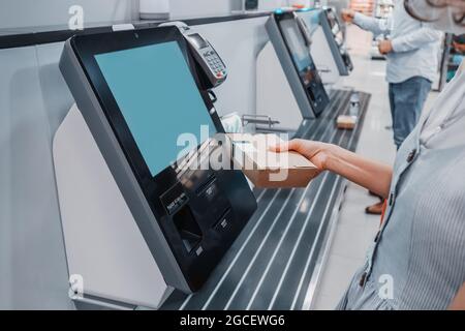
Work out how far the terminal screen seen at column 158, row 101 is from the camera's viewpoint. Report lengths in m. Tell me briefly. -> It's 1.57 m away.
